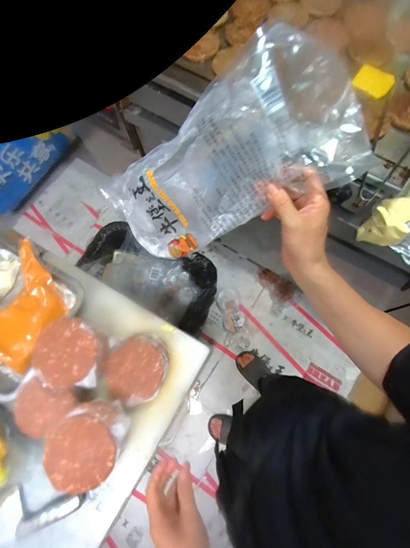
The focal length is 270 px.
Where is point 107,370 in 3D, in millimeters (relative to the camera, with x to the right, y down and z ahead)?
(-183, 180, 514)

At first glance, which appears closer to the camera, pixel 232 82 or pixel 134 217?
pixel 232 82

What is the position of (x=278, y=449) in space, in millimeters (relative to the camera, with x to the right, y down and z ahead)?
(104, 249, 389)

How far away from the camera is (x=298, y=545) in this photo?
0.248 m

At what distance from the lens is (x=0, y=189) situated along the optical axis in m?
1.274

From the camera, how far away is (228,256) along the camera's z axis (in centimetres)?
143.3

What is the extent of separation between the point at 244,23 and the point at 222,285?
1.020 metres

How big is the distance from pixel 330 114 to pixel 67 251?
4.725 ft

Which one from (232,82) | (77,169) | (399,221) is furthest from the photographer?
(77,169)

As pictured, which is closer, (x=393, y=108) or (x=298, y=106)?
(x=298, y=106)

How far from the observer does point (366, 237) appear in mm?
646

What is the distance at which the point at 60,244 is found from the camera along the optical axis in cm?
144.8

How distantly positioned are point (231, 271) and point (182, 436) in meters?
0.786

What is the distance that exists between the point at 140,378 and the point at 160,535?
0.726ft

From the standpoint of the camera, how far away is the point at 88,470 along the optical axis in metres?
0.410

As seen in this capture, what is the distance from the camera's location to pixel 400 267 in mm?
723

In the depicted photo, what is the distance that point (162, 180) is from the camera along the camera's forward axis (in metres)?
0.345

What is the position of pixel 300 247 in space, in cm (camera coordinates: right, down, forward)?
(11.4, -3.2, 32.8)

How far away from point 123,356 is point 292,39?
51.7cm

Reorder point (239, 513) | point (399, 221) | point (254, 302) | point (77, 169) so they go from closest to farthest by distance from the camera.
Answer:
point (239, 513) < point (399, 221) < point (254, 302) < point (77, 169)

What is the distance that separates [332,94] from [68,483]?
615 mm

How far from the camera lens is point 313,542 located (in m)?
0.240

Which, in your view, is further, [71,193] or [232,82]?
[71,193]
